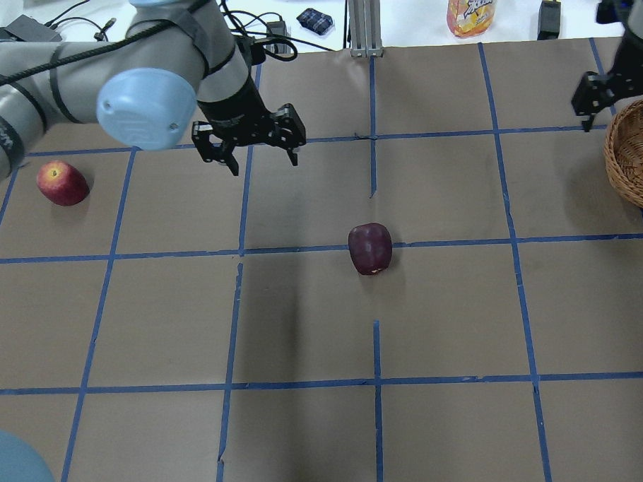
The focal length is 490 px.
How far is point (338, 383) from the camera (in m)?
0.786
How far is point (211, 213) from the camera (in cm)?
93.7
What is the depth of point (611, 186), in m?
0.904
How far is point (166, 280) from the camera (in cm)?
87.7
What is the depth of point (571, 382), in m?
0.771
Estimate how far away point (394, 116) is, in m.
1.000
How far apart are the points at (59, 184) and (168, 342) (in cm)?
36.8
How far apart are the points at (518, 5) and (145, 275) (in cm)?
106.6
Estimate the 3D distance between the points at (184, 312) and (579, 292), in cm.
67.4
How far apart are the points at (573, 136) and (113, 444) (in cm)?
97.0
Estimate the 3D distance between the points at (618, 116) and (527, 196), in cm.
21.3
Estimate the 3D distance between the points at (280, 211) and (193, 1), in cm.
48.3
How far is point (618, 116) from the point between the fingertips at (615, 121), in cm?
16.9
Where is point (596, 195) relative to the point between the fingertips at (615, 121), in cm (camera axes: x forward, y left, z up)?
15.4, -4.4, -9.4
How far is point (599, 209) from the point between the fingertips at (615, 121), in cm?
19.4
